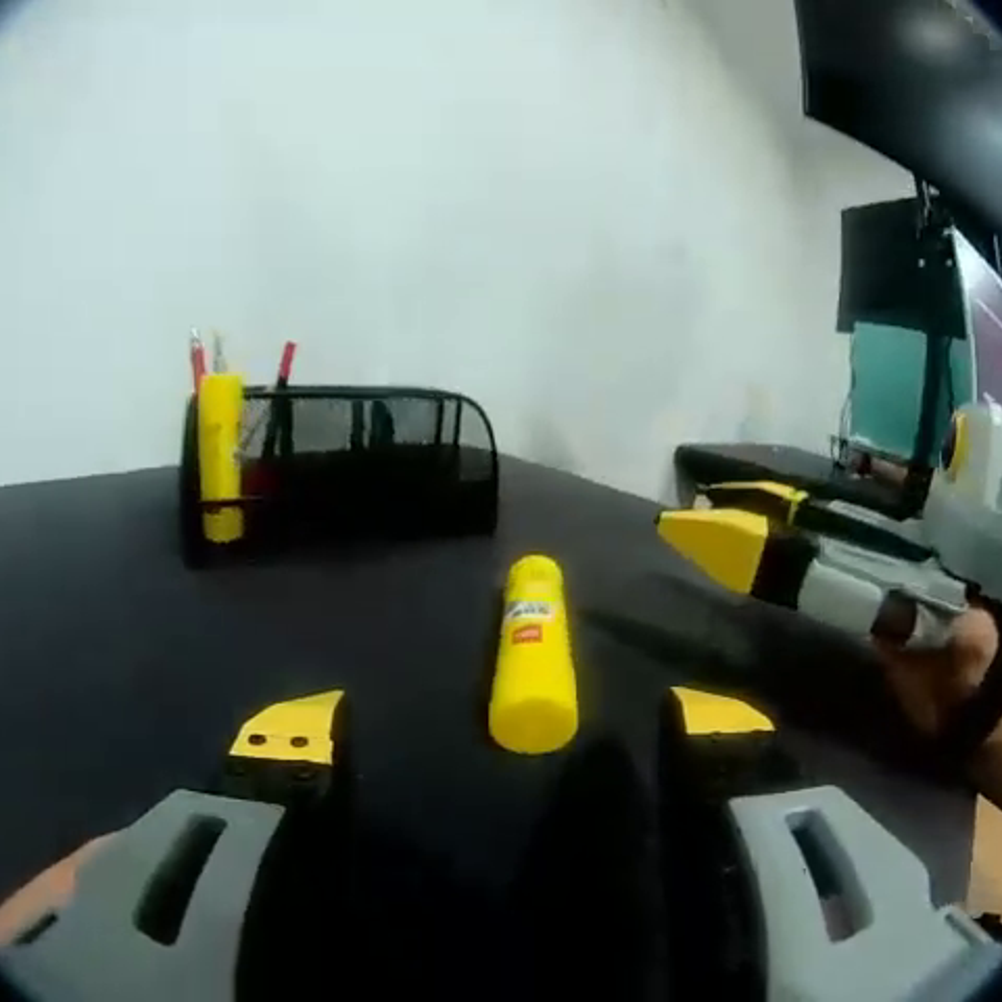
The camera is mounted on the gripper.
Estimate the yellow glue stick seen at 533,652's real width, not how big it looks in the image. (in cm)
2.7
